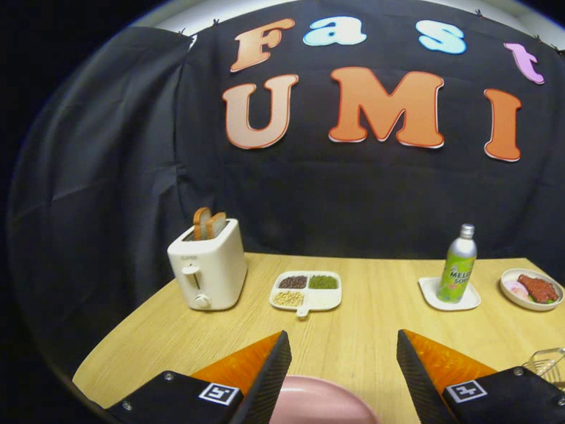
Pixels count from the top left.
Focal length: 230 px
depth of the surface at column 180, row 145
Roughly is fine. About 0.85 m.
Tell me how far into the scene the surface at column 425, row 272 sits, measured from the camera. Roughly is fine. About 0.55 m.
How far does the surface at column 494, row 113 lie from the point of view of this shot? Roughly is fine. About 0.45 m.
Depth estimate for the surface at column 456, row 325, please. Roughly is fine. About 0.30 m.
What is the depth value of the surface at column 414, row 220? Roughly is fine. About 0.67 m.
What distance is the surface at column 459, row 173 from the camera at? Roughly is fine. About 0.57 m.
